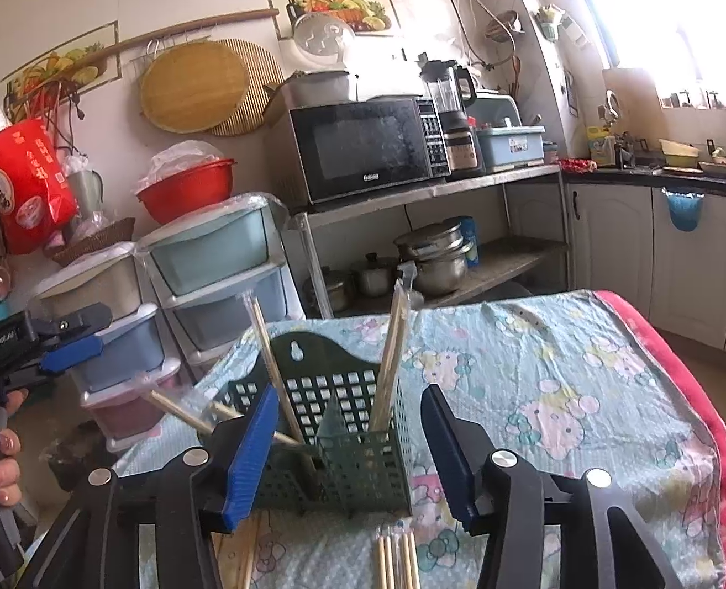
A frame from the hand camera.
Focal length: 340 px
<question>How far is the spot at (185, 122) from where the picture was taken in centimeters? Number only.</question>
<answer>87.7</answer>
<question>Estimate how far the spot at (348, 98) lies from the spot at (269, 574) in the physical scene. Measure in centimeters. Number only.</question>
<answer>97.5</answer>
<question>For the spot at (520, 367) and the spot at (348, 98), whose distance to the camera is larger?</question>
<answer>spot at (348, 98)</answer>
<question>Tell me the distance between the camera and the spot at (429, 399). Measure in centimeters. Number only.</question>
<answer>11.0</answer>
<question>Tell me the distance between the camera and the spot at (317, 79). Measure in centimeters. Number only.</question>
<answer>74.0</answer>
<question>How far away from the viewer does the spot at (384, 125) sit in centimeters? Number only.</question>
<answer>86.0</answer>
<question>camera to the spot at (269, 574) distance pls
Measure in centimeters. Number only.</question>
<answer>20.4</answer>
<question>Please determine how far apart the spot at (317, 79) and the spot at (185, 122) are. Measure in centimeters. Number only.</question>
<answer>46.9</answer>
